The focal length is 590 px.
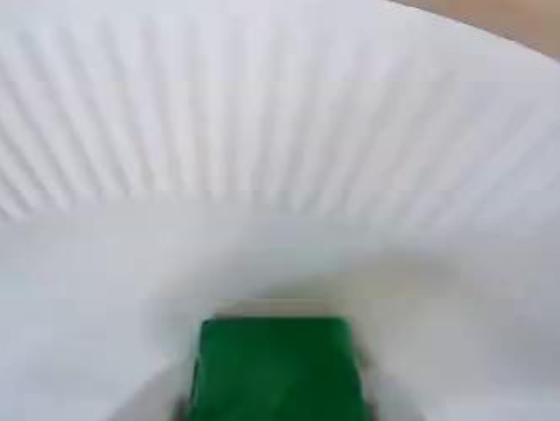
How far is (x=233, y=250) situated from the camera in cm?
11.1

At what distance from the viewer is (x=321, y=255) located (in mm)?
112

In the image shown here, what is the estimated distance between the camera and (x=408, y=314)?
0.389ft

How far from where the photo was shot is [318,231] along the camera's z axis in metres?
0.110

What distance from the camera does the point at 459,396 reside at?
0.127 metres

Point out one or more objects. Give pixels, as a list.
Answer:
- green block (277, 381)

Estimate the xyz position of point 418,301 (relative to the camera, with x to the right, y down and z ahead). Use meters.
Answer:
(0.026, 0.017, 0.117)

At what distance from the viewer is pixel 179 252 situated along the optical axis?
11.0 centimetres

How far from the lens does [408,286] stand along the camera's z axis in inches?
4.56

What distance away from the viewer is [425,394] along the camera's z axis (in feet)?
0.415

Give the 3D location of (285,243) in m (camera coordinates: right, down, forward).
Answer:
(0.001, 0.006, 0.111)
